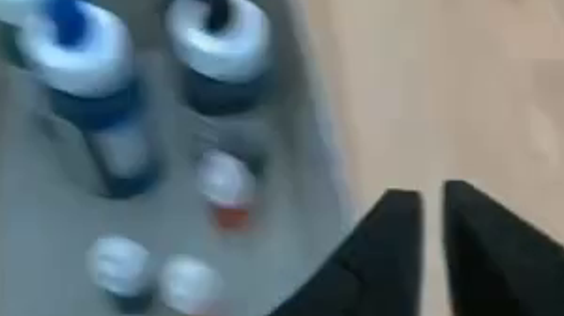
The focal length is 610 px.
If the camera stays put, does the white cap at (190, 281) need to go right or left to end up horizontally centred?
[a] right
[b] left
[a] right
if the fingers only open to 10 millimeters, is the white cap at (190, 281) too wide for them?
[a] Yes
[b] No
[a] Yes
